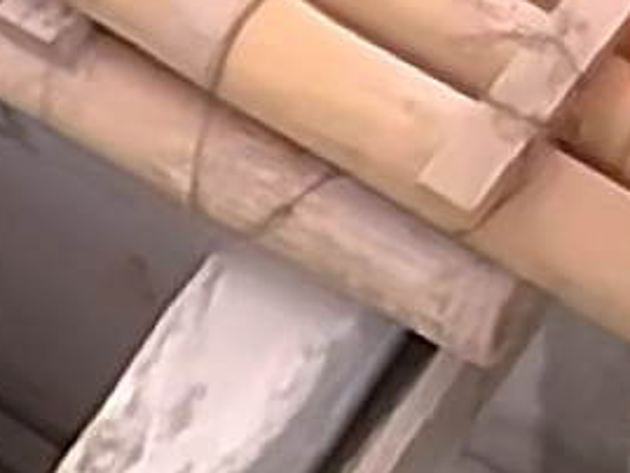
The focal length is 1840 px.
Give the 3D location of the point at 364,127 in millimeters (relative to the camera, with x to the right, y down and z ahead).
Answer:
(27, -59, 1006)

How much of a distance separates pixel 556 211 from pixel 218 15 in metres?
0.218

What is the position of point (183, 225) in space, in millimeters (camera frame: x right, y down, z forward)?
(-184, -14, 2628)

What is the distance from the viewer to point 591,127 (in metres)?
1.005

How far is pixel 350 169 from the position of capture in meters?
1.030

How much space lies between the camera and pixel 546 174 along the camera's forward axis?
1005 mm

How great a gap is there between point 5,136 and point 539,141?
180.2 centimetres

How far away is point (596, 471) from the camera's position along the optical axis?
233.0cm

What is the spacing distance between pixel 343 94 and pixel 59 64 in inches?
7.61

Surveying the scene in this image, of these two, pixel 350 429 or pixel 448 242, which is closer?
pixel 448 242

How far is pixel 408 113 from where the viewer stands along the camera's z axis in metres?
1.012

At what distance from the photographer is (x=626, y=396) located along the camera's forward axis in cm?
216.3

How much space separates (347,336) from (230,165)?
126 millimetres

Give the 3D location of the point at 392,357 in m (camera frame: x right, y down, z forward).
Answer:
(0.048, 0.075, 1.146)

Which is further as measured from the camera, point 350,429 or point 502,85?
point 350,429

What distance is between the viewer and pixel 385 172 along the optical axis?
1.007 metres

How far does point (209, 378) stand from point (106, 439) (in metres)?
0.070

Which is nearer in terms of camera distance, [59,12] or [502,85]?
[502,85]

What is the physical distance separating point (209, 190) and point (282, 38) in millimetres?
111

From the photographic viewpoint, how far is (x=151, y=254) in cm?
270.7

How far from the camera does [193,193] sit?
109.7cm
